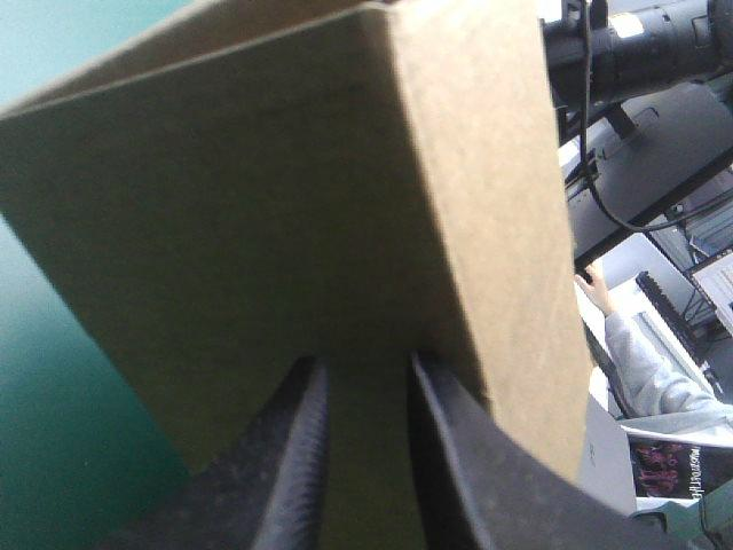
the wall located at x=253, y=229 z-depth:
114 millimetres.
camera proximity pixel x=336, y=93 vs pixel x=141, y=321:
Pixel x=336, y=93.
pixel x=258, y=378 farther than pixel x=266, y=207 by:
26 millimetres.
